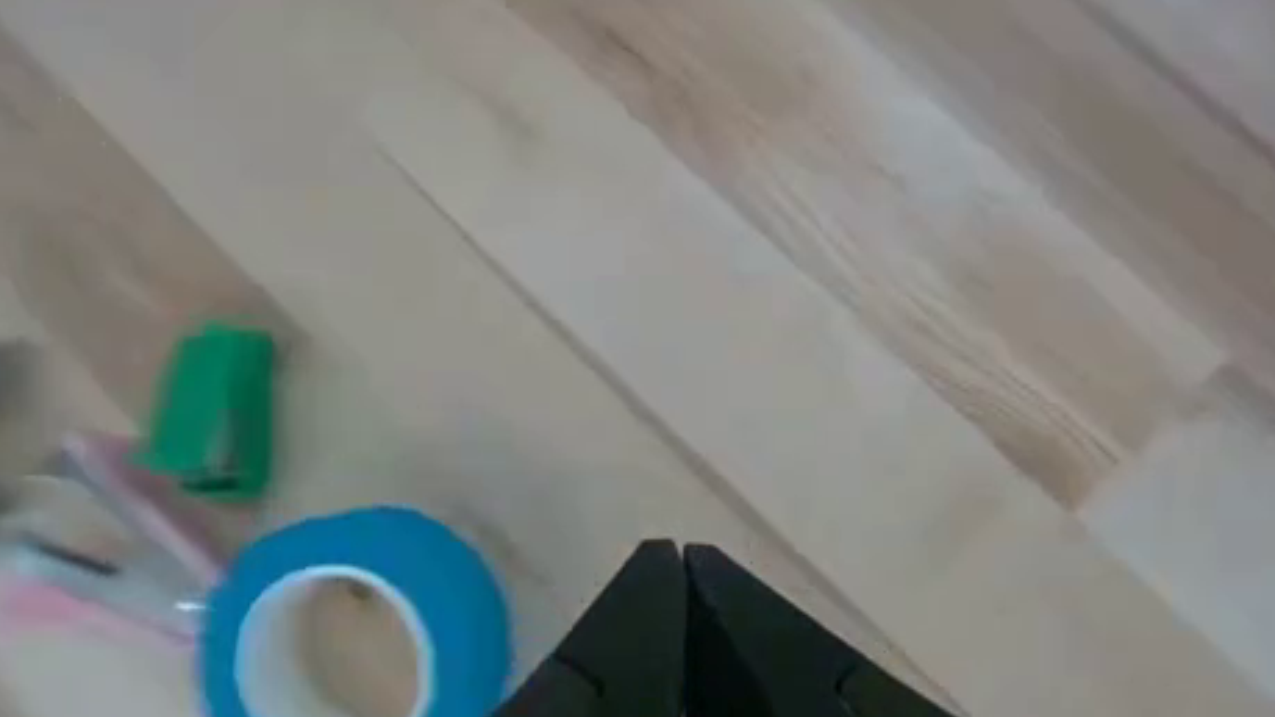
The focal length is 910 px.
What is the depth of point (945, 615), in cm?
18.4
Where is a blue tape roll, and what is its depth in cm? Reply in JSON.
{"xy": [354, 632], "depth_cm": 20.7}
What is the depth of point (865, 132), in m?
0.185
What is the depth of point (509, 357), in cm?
20.0
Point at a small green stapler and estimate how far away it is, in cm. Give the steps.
Position in the image: (218, 407)
Edge pixels: (198, 495), (226, 325)
Apparent span = √((226 - 198)² + (495 - 325)²) = 172 px
Physical span ≈ 3.8 cm
Distance from the camera = focal length × physical span / apparent span = 910 × 3.8 / 172 = 20.1 cm
